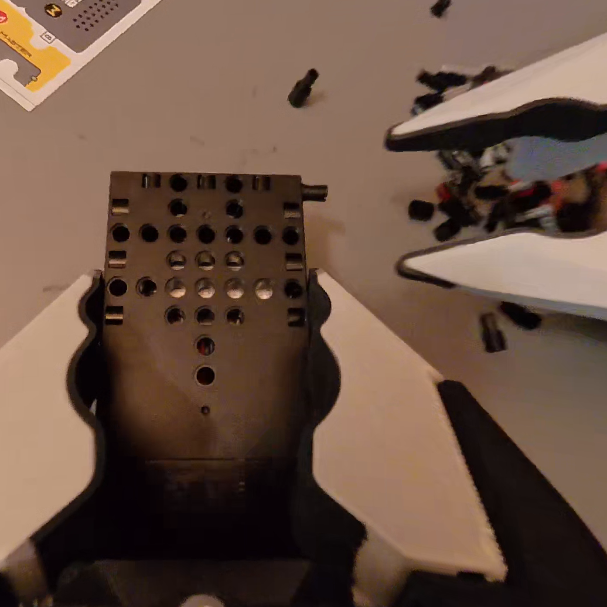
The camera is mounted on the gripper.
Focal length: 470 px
Behind the short black pin at 314,191, at a greater camera distance, sits the point at 242,53, by 6 cm.
A straight line from the short black pin at 314,191 to the black perforated block at 204,288 would be 5 cm long.
From the lens, the black perforated block at 204,288 is about 13 cm away.
The direct distance between the point at 259,439 and the point at 242,53 works out to 17 cm.
The distance from the camera to the point at 123,244 is 12 cm.
From where the picture was taken, the point at 543,161 is about 18 cm away.
Measured from the camera, the closer of the point at 135,573 and the point at 587,420 is the point at 135,573.
